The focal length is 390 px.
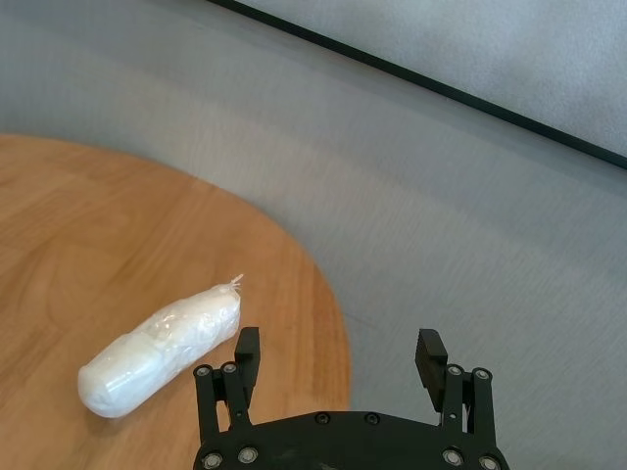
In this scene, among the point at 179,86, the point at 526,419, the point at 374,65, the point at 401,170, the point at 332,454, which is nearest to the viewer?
the point at 332,454

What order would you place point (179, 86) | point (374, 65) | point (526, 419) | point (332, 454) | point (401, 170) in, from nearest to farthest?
1. point (332, 454)
2. point (374, 65)
3. point (401, 170)
4. point (179, 86)
5. point (526, 419)

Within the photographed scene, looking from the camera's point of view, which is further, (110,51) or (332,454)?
(110,51)

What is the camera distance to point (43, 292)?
0.31m

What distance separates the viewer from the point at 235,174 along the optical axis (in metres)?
0.58

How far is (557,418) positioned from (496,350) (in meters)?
0.16

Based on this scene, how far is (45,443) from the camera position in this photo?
22.3 centimetres

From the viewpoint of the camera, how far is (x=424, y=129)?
0.48 metres

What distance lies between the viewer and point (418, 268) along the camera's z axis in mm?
561

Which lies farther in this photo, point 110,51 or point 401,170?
point 110,51

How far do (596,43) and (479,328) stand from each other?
38.2 centimetres

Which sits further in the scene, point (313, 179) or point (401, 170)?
point (313, 179)

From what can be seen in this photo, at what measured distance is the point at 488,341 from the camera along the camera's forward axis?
22.71 inches

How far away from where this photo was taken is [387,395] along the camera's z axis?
26.26 inches

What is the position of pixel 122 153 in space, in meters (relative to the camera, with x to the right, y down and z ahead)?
(-0.289, -0.128, 0.583)

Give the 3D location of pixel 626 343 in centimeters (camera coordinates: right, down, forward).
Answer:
(42.7, 14.5, 52.2)

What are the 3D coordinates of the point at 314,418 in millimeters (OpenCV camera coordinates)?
(0, 51, 107)

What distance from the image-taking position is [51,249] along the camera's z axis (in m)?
0.36

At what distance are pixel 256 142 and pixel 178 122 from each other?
12.4cm

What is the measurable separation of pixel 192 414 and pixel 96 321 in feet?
0.37

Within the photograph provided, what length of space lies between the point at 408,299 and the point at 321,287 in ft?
0.62

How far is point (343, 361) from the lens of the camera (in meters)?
0.36

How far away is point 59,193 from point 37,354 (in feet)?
0.79
